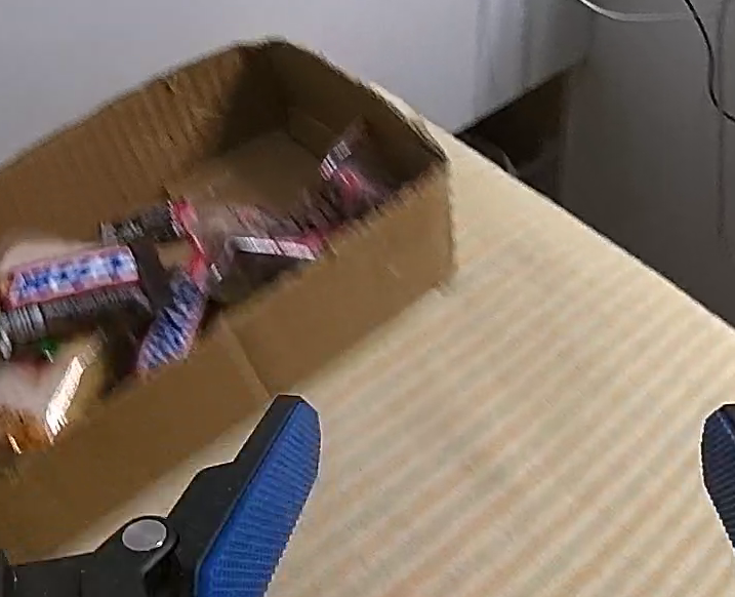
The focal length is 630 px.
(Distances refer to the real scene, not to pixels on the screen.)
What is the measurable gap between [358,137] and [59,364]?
15.9 cm

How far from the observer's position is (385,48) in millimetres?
453

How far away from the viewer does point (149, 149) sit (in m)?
0.325

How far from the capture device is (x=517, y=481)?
212 mm

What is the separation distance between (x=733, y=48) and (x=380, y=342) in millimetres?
429

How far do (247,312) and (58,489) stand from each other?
0.093 m

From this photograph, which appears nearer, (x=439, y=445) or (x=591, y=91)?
(x=439, y=445)

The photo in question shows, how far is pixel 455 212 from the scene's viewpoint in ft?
0.984

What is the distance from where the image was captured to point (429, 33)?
1.535 ft

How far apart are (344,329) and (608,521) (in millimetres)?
120

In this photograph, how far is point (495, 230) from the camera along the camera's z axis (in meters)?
0.288

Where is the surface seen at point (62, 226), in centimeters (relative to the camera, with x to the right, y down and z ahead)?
(-16.9, -3.5, 31.5)

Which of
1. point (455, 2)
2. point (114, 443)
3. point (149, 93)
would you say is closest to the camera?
point (114, 443)

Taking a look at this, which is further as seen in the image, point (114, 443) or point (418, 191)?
point (418, 191)

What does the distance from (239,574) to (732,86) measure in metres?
0.565

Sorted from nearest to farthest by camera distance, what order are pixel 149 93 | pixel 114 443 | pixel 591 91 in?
pixel 114 443, pixel 149 93, pixel 591 91

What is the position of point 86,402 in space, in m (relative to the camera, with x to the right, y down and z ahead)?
(-0.111, 0.041, 0.228)

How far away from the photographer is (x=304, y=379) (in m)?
0.249

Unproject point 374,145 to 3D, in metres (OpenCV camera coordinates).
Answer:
(0.002, -0.068, 0.279)

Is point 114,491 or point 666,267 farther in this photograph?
point 666,267

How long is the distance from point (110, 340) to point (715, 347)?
0.803 feet

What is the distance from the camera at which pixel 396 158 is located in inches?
10.45

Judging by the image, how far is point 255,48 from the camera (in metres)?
0.321
